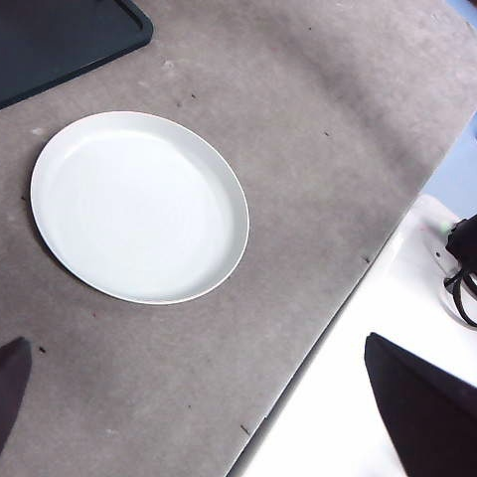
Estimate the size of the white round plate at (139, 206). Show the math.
True size ≈ 18.8 cm
Edge pixels: (38, 157), (240, 258)
Size in pixels = sqrt((240 - 38)^2 + (258 - 157)^2) = 226 px
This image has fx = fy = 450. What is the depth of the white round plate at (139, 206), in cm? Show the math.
Depth = focal length * true size / size in pixels = 450 * 18.8 / 226 = 37.4 cm
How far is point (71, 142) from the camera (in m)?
0.390
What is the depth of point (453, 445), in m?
0.085
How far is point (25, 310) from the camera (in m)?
0.324
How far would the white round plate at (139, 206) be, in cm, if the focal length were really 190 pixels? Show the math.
Depth = focal length * true size / size in pixels = 190 * 18.8 / 226 = 15.8 cm
